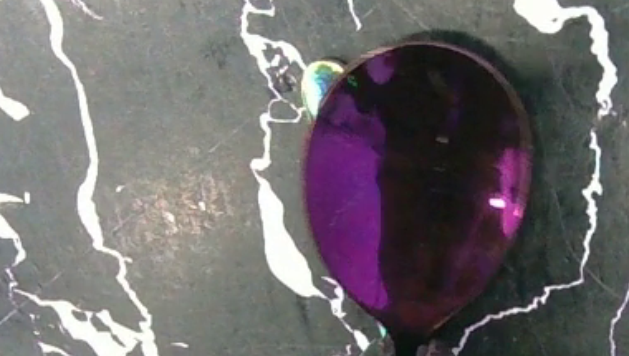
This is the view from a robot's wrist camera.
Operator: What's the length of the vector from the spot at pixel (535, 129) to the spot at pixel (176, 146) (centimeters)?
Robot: 7.1cm.
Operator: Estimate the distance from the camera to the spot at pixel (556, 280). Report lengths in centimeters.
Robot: 13.1cm.
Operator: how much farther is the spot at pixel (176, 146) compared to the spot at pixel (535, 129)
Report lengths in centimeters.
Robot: 2.7cm.
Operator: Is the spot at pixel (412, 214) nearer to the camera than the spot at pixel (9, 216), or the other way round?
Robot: The spot at pixel (412, 214).
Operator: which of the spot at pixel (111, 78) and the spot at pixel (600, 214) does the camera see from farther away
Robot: The spot at pixel (111, 78).
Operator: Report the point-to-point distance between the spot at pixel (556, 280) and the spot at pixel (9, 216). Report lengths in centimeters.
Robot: 12.1cm.
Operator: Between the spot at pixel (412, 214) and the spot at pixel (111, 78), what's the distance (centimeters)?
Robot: 6.5cm.
